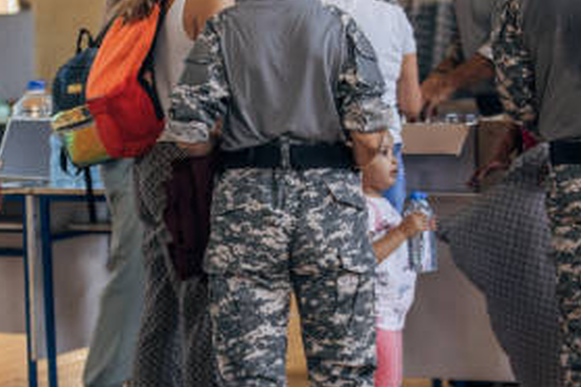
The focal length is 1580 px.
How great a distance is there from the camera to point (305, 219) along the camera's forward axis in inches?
136

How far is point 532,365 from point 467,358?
65cm

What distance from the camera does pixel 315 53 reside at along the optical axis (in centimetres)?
346

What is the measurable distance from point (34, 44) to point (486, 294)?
13228 millimetres

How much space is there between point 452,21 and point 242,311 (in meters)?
2.45

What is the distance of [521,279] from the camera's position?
4422 mm

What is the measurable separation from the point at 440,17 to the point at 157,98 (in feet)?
34.4

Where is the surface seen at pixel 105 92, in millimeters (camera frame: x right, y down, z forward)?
(-458, -250, 3891)

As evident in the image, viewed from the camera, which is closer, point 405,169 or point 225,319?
point 225,319

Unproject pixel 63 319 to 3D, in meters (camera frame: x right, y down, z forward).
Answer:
(-0.83, 0.46, 5.77)

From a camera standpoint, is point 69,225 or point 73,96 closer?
point 73,96

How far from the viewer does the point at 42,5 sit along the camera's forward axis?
1715cm

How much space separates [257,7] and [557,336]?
1443 mm

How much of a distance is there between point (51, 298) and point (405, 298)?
1674 mm

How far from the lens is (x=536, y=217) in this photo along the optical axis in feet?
14.4

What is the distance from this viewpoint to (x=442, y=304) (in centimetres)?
509

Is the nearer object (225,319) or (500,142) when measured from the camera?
(225,319)

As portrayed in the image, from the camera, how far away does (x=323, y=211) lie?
346cm

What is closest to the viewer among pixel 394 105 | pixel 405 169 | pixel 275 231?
pixel 275 231

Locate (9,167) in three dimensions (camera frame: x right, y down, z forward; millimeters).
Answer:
(-1009, -94, 5643)

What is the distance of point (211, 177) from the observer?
3.67m

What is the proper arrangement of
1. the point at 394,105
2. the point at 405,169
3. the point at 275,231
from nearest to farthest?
the point at 275,231, the point at 394,105, the point at 405,169

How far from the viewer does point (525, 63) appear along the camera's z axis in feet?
12.4
